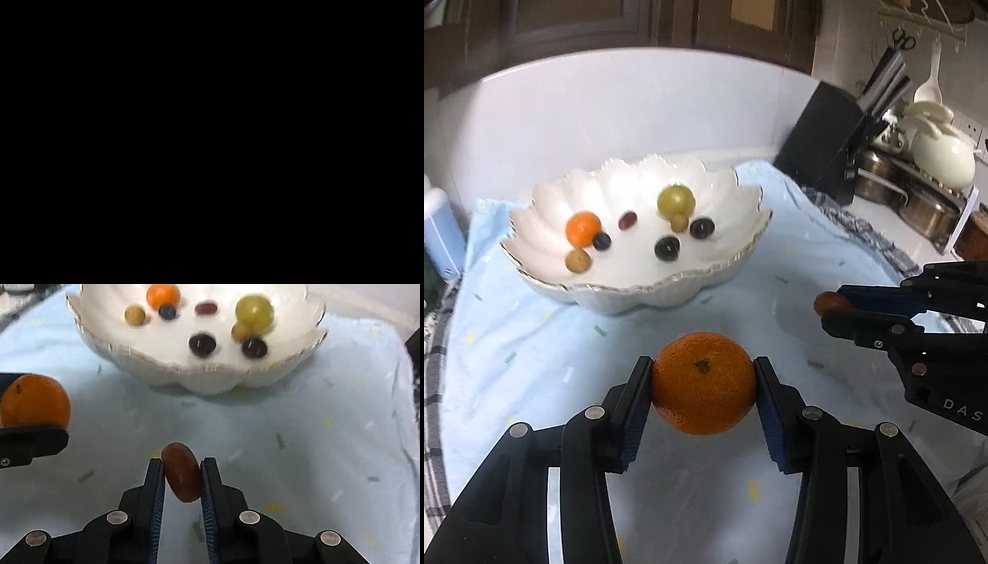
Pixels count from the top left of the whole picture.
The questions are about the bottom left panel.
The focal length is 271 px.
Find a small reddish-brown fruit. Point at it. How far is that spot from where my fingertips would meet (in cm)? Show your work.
Where the fingertips would meet: pixel (184, 467), depth ≈ 12.9 cm
Small reddish-brown fruit: pixel (181, 471), depth ≈ 11.4 cm
Ahead = object depth - fingertip depth = 11.4 - 12.9 = -1.5 cm
Right of the fingertips ≈ -0.1 cm
Down from the fingertips ≈ -0.2 cm
Total distance = sqrt(ahead^2 + right^2 + down^2) = sqrt((-1.5)^2 + (-0.1)^2 + (-0.2)^2) = 1.5 cm
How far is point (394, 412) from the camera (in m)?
0.250
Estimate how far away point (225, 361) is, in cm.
27.9
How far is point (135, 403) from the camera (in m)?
0.245
